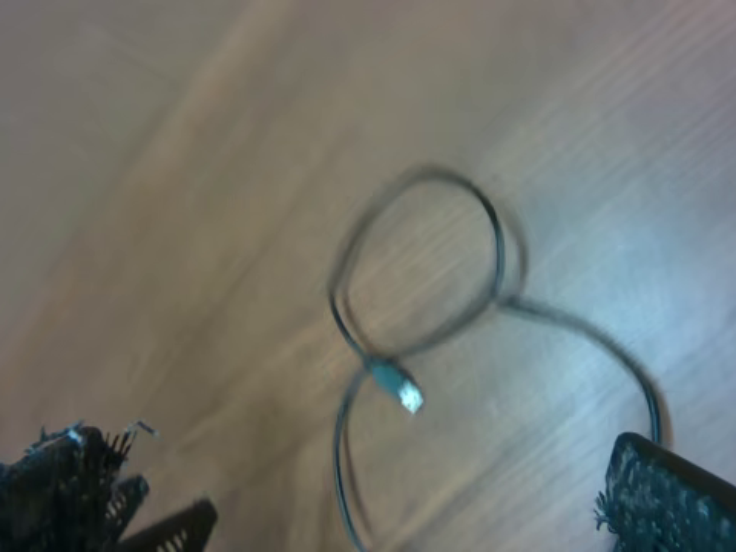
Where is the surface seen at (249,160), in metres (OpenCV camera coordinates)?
(-0.120, -0.117, 0.501)

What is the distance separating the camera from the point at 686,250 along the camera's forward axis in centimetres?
26.8

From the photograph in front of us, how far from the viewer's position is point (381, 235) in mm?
390

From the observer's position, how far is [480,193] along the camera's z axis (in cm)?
34.5

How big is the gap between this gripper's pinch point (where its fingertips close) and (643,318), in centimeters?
23.7

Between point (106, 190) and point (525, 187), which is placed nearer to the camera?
point (525, 187)

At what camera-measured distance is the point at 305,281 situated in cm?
42.8

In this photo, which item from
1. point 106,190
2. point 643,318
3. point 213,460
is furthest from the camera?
point 106,190

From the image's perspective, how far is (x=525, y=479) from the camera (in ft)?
0.98

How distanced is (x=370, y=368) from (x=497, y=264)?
122mm

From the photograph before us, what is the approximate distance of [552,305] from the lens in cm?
30.5

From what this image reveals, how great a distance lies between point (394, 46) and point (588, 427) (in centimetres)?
32.4

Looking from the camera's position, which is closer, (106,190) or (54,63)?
(54,63)

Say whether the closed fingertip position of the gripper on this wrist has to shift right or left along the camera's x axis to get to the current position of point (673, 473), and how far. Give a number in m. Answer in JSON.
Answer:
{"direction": "right", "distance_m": 0.047}

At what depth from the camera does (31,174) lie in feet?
2.00

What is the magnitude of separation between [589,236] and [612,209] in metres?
0.02

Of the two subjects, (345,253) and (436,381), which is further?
(345,253)

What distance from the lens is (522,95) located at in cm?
34.0

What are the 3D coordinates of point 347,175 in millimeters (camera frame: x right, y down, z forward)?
(-17, -85, 421)

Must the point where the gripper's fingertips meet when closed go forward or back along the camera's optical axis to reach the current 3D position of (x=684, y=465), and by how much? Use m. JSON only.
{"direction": "back", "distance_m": 0.017}

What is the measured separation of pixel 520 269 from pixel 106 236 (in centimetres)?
55.2

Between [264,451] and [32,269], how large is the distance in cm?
52.6

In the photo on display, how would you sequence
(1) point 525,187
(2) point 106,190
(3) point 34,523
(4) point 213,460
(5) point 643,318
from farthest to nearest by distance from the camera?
(2) point 106,190, (4) point 213,460, (1) point 525,187, (5) point 643,318, (3) point 34,523

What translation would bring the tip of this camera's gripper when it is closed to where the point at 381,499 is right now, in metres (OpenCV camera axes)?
(0.010, 0.124, 0.257)

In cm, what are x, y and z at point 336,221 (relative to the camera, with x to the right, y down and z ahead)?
(-2.6, -4.6, 41.9)

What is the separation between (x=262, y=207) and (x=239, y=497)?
26.2 cm

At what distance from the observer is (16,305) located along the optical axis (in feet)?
2.50
